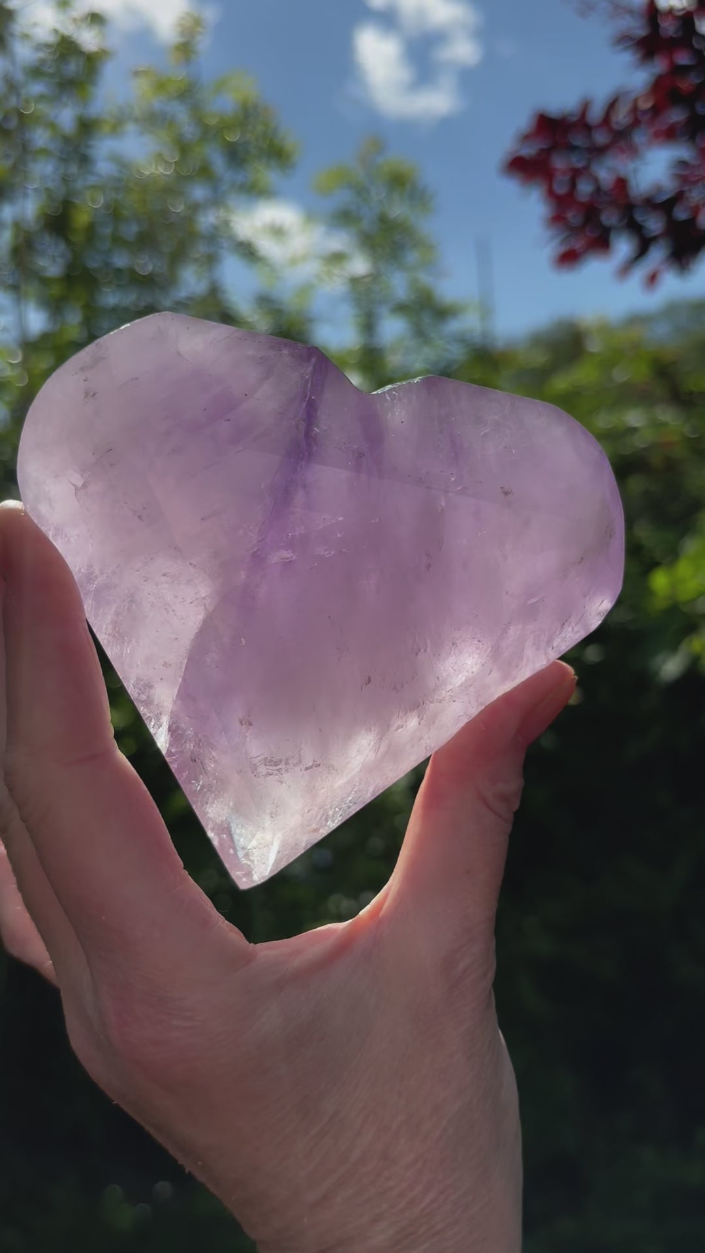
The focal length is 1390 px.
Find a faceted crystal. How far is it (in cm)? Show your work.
Position in the image: (310, 564)
Edges: (19, 479), (586, 634)
Size in the image = sqrt((586 - 19)^2 + (634 - 479)^2) = 588 px
Physical size ≈ 11.5 cm
Distance from the camera = focal length * physical size / size in the image = 1390 * 11.5 / 588 = 27.2 cm
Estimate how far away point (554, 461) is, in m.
0.276
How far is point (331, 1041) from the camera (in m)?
0.258
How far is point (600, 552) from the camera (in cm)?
27.9
